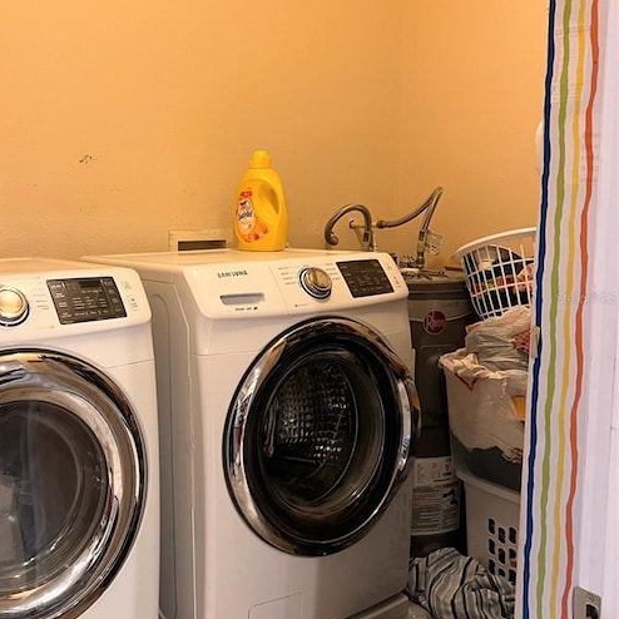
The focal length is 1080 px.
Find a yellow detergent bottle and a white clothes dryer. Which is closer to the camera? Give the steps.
Yellow detergent bottle: at (261, 207), depth ≈ 283.8 cm
White clothes dryer: at (275, 490), depth ≈ 242.2 cm
Depths: 242.2 < 283.8
Closer to the camera: white clothes dryer
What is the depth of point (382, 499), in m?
2.536
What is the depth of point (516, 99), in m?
3.064
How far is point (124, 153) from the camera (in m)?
2.938
